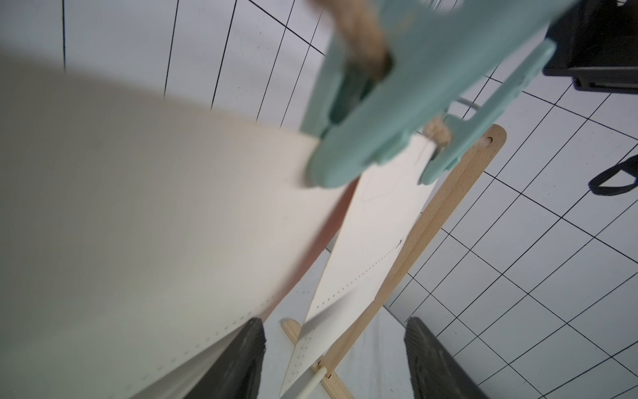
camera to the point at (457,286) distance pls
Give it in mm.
~574 mm
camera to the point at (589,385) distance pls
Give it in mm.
~457 mm
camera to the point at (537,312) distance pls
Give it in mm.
~490 mm
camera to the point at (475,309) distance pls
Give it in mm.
~556 mm
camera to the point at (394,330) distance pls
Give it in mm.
~572 mm
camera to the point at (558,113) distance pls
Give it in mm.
~443 mm
